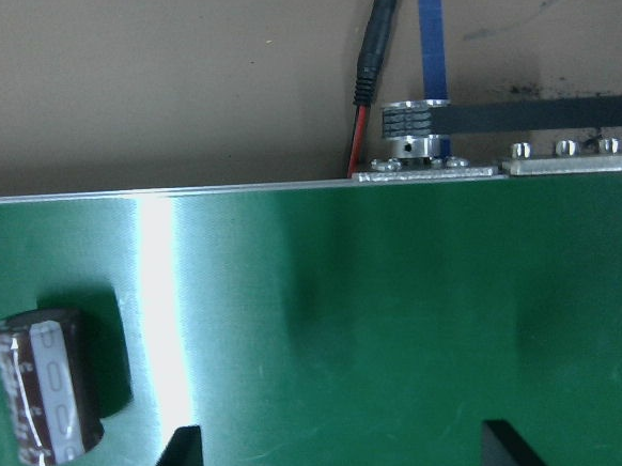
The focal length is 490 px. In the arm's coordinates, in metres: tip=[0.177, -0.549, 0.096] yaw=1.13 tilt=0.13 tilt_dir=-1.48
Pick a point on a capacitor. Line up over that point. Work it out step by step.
Capacitor: at (39, 350)
Going straight down, the gripper lands at: (342, 395)
Gap right in the image ≈ -0.110 m
Gap up in the image ≈ 0.022 m
Image right, in the arm's axes = (cos(yaw), sin(yaw)) = (cos(1.13), sin(1.13)) = (0.427, 0.904)
Image up, in the arm's axes = (-sin(yaw), cos(yaw)) = (-0.904, 0.427)
Move = gap right × image right + gap up × image up = -0.110 × (0.427, 0.904) + 0.022 × (-0.904, 0.427) = (-0.067, -0.090) m
Goal = tip + move = (0.177, -0.549) + (-0.067, -0.090) = (0.110, -0.639) m
Length of the move = √((-0.067)² + (-0.090)²) = 0.112 m
Lined up already (within 0.02 m)? 0.112 ≥ 0.02, so no
